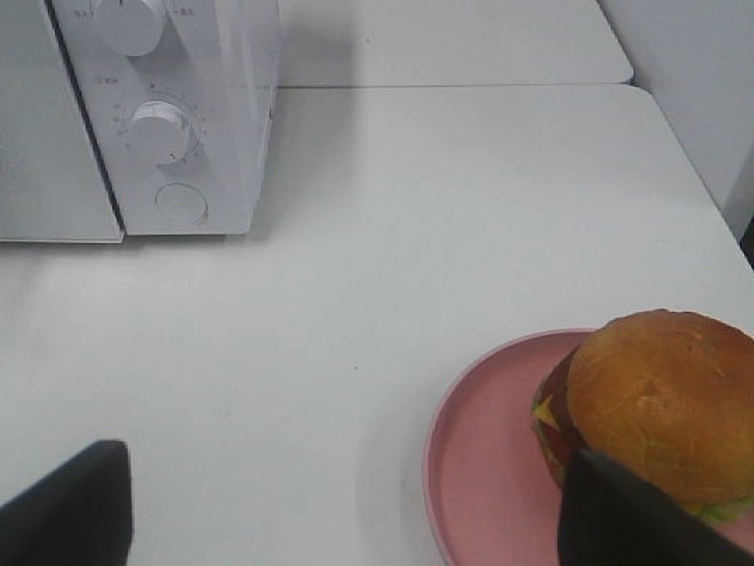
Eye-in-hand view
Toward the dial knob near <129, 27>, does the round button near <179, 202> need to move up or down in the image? up
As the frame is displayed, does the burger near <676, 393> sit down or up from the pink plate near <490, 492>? up
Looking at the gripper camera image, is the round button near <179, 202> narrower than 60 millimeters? yes
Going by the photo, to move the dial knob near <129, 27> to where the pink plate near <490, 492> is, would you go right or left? right
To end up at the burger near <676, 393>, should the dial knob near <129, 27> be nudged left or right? right
